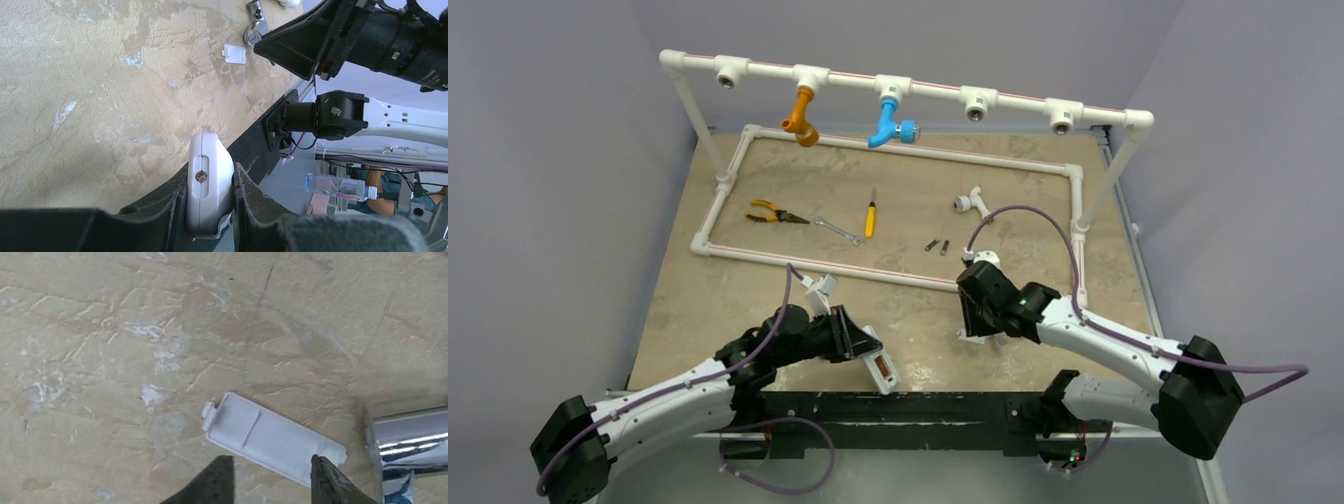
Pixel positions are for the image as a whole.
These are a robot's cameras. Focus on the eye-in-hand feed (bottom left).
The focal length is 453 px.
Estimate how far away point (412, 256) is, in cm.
16.5
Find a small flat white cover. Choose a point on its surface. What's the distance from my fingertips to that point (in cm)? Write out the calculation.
Where the fingertips would meet: pixel (270, 467), depth ≈ 14.8 cm
Small flat white cover: pixel (276, 438), depth ≈ 18.9 cm
Ahead = object depth - fingertip depth = 18.9 - 14.8 = 4.1 cm
Right of the fingertips ≈ 0.2 cm
Down from the fingertips ≈ -0.5 cm
Total distance = sqrt(ahead^2 + right^2 + down^2) = sqrt(4.1^2 + 0.2^2 + (-0.5)^2) = 4.1 cm
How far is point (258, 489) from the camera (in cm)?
19.9
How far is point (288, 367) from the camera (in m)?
0.180
